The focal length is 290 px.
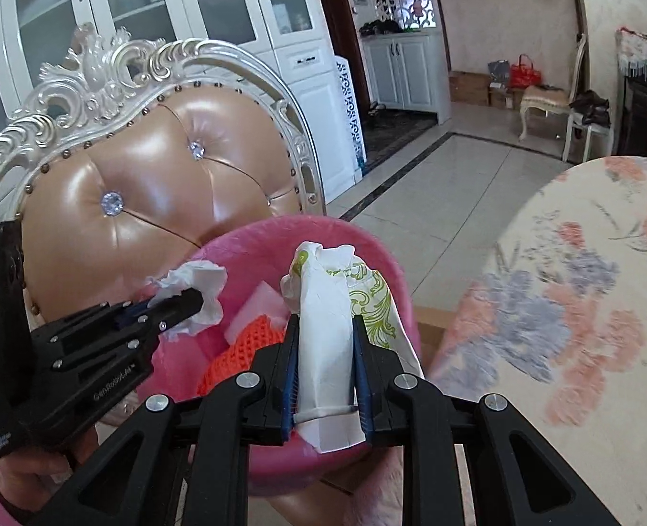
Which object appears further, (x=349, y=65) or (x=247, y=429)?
(x=349, y=65)

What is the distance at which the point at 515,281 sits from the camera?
22.8 cm

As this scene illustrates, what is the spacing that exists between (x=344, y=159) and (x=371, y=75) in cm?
166.9

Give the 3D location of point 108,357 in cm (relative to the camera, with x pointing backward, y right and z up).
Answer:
(-11.2, -10.7, -4.8)

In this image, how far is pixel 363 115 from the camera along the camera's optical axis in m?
2.89

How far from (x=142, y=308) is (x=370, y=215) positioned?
1595 millimetres

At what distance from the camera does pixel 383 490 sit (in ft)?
0.46

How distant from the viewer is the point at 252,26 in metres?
1.02

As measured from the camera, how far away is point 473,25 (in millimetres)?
2395

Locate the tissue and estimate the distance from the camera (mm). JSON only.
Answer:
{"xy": [197, 282], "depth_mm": 186}

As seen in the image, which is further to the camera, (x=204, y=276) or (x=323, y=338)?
(x=204, y=276)

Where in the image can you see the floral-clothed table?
(608, 301)

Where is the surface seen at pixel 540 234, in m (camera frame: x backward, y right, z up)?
(-0.259, 0.239, 0.029)

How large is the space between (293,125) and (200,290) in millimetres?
353

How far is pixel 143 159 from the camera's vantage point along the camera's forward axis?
26.0cm

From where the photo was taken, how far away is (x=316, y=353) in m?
0.10

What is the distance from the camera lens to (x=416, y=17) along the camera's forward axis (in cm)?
213.4

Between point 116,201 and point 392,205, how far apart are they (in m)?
1.62

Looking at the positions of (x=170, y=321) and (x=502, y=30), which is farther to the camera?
(x=502, y=30)
